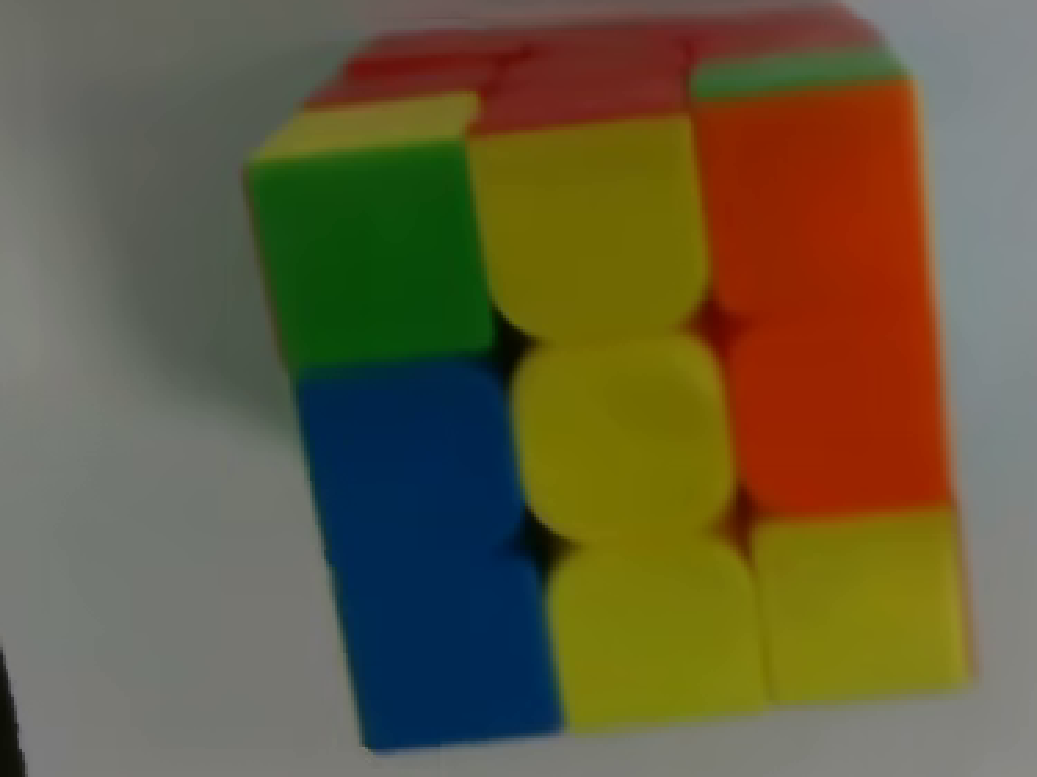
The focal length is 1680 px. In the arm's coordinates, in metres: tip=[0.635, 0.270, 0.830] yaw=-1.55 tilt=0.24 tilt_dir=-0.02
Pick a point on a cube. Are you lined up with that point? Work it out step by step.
Cube: pixel (620, 416)
Spot straight below the gripper: (693, 601)
Error right in the image ≈ -0.006 m
Error up in the image ≈ 0.017 m
Image right, in the arm's axes = (cos(yaw), sin(yaw)) = (cos(-1.55), sin(-1.55)) = (0.021, -1.000)
Image up, in the arm's axes = (-sin(yaw), cos(yaw)) = (1.000, 0.021)
Move = error right × image right + error up × image up = -0.006 × (0.021, -1.000) + 0.017 × (1.000, 0.021) = (0.017, 0.006) m
New position = tip + move = (0.635, 0.270) + (0.017, 0.006) = (0.652, 0.276) m
Length of the move = √(0.017² + 0.006²) = 0.018 m
Lined up (within 0.02 m)? 0.018 < 0.02, so yes
